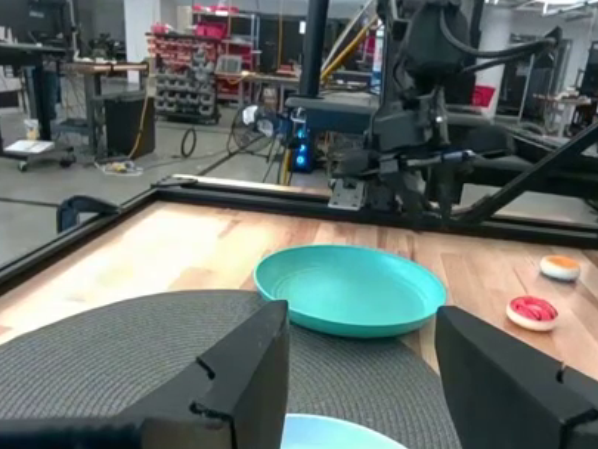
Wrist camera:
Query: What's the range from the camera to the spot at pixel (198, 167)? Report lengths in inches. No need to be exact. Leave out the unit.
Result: 139
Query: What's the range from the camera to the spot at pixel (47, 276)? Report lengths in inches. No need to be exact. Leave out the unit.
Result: 20
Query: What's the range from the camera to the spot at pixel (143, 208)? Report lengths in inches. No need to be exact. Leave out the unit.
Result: 28
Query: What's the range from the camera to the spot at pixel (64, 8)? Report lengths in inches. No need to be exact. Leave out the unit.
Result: 142
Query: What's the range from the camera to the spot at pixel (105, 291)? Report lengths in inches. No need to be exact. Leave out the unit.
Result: 19
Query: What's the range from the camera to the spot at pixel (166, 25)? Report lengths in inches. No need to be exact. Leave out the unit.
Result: 172
